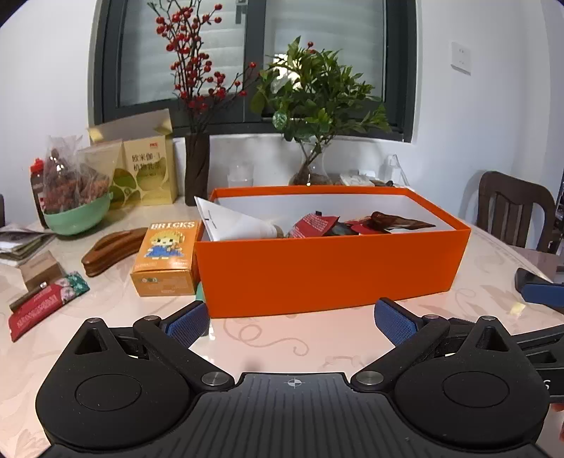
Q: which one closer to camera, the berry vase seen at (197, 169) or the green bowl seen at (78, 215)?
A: the green bowl
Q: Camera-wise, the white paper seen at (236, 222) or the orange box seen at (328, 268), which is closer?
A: the orange box
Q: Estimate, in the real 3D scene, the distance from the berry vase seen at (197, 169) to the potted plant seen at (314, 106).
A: 11.1 inches
